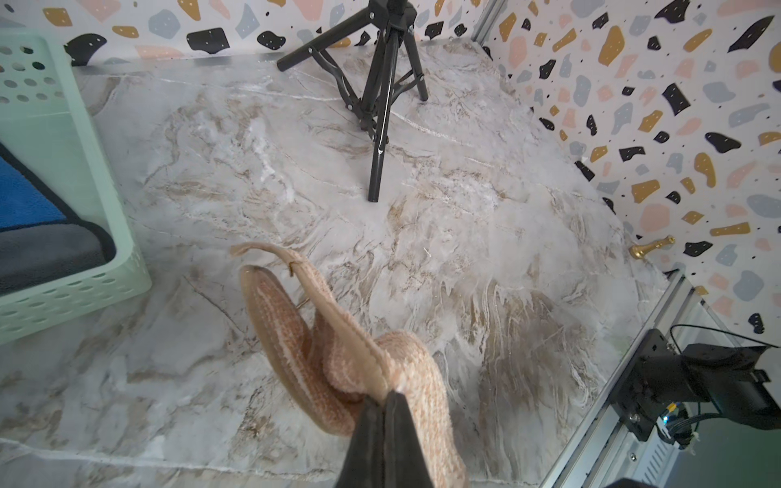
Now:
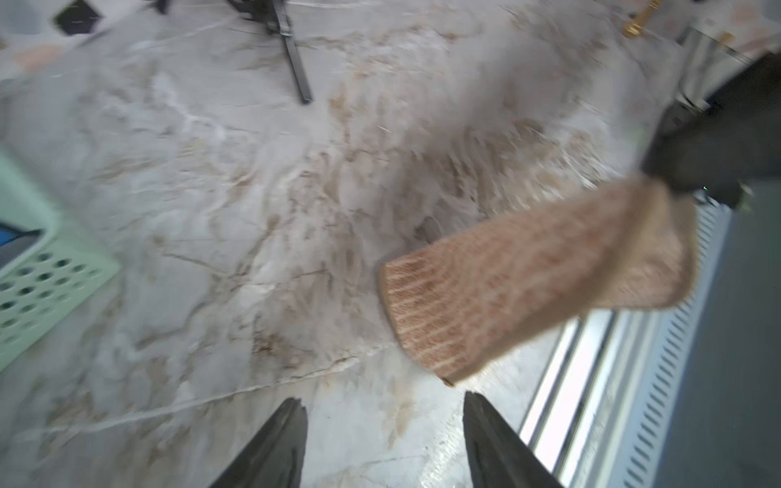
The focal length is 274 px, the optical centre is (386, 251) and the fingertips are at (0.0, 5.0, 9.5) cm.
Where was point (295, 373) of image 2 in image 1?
[271, 467]
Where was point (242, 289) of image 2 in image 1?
[253, 356]
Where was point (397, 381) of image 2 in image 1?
out of view
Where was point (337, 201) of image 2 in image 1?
[366, 303]
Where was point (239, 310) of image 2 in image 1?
[243, 377]
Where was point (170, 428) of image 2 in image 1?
[125, 484]
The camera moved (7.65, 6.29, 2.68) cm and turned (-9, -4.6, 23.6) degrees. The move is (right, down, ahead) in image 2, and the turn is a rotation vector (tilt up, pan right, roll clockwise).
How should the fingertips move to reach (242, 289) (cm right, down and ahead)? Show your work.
In image 1: (253, 356)
Lens distortion: small
Without the rotation = (253, 356) rotated by (9, 4.6, -23.6) degrees = (325, 344)
Disparity in x = 325 - 242 = 83 px
Pixels from centre = 325 - 386 = -61 px
Depth = (focal length × move right - pixels from centre × move ahead) / disparity = (274 × 7.65 - (-61) × 2.68) / 83 = (2096.1 - (-163.48)) / 83 = 2259.58 / 83 = 27.2 cm
Right of the camera ≈ -14.3 cm
Down from the camera ≈ 3.5 cm
Offset = (right, down, depth) - fingertips = (-14.3, 3.5, 27.2) - (0.0, 5.0, 9.5) = (-14.3, -1.5, 17.7) cm
Would closing now pinch that exact spot? no
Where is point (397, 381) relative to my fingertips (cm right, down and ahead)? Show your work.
In image 1: out of view, so can't triangulate
Estimated depth ≈ 26.7 cm
Right of the camera ≈ 1.0 cm
Down from the camera ≈ 11.8 cm
Offset = (right, down, depth) - fingertips = (1.0, 11.8, 26.7) - (0.0, 5.0, 9.5) = (1.0, 6.8, 17.2) cm
Would closing now pinch that exact spot? no
